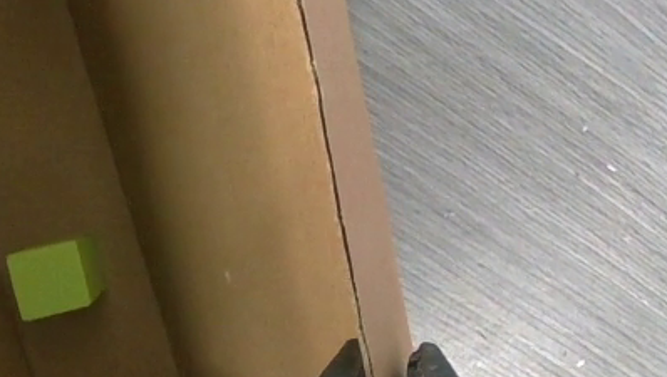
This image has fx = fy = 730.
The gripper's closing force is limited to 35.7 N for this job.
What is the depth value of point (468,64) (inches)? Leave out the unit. 12.6
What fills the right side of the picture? It is a grey surface with fine streaks running across it.
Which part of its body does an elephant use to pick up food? An elephant uses its trunk to pick up food.
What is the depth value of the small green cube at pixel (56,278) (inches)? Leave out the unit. 11.5
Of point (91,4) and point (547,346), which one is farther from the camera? point (547,346)
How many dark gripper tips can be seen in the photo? There are two dark gripper tips in view.
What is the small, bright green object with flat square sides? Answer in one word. Cube
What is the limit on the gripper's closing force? 35.7 N
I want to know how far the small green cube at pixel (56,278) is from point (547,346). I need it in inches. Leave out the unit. 8.4
